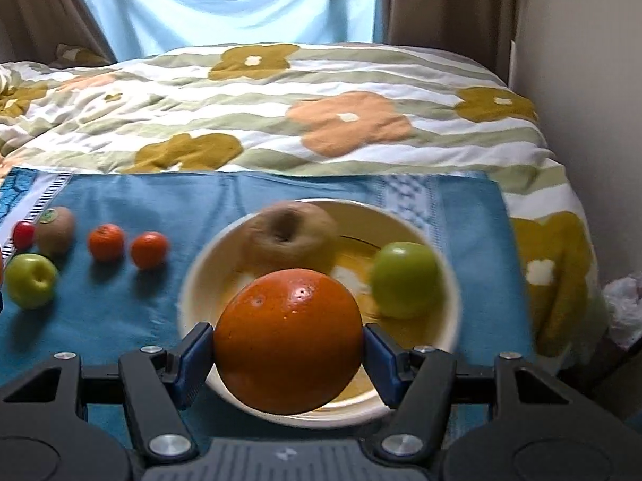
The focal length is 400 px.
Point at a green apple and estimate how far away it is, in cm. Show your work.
Position in the image: (404, 275)
Opposite edges: (405, 242), (405, 318)
Apparent span = 318 − 242 = 76 px
Actual span ≈ 5.5 cm
Distance from the camera = focal length × actual span / apparent span = 400 × 5.5 / 76 = 28.9 cm
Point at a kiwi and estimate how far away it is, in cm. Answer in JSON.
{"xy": [56, 225], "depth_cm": 36.5}
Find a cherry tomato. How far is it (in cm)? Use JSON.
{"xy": [147, 251], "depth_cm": 33.7}
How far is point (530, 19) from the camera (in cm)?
98.0
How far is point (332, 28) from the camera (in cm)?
146.8
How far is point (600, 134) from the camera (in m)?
0.717
